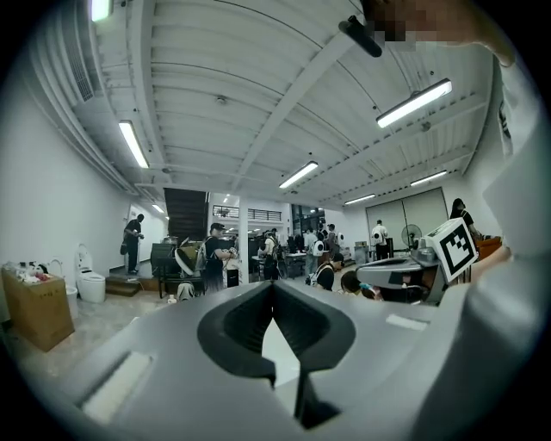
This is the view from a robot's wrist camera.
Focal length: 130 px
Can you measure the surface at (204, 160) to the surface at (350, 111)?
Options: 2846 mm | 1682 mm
2846 mm
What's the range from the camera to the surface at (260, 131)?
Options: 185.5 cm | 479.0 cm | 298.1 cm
185.5 cm
